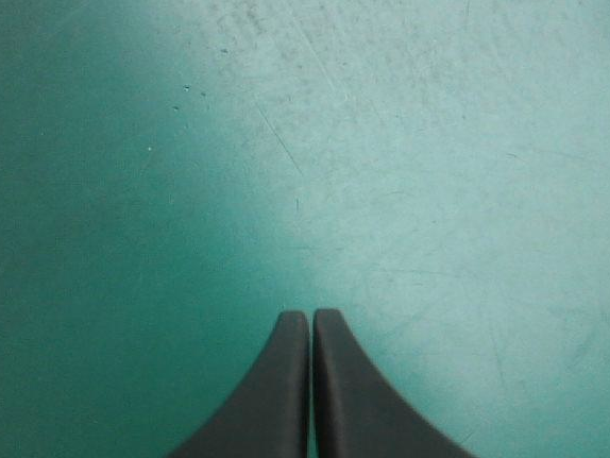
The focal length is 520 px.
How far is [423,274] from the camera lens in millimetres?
253

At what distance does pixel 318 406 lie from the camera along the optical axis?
0.332 feet

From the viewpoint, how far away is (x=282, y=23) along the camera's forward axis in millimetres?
281

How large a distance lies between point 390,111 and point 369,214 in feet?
0.180

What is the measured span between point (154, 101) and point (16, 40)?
0.286 feet

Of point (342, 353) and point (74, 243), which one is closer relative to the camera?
point (342, 353)

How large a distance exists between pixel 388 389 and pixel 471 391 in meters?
0.176

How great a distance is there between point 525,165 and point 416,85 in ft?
0.220

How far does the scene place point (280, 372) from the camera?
0.291 feet

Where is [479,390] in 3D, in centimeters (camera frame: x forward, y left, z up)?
(24.2, -7.9, -7.3)

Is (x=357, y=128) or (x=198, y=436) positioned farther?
(x=357, y=128)

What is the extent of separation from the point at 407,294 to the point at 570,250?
0.258 feet

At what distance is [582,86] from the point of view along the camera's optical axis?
0.261 meters

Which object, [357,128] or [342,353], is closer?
[342,353]

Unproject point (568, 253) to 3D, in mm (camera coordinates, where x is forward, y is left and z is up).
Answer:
(249, -123, -11)

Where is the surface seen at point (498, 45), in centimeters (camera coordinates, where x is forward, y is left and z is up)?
(26.8, -9.9, 9.5)

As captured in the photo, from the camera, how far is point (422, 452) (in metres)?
0.067

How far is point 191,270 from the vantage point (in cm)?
26.3

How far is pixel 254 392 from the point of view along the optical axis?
83mm

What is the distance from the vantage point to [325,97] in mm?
272

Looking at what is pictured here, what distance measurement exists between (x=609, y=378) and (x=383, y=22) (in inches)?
8.00
